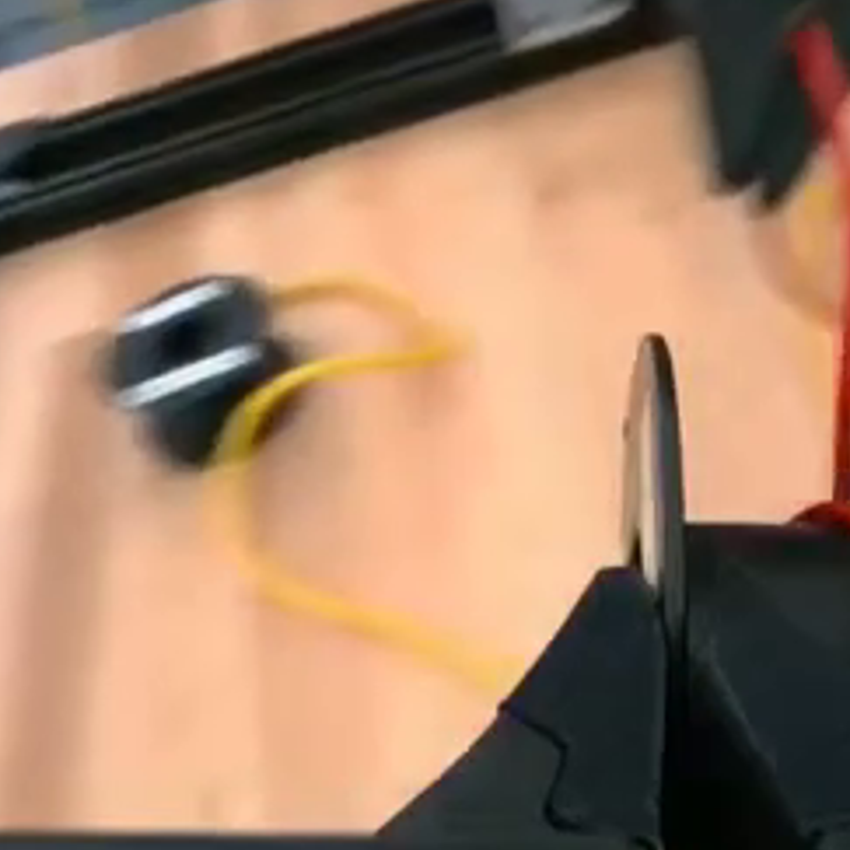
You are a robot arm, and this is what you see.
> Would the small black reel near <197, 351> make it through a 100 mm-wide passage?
Yes.
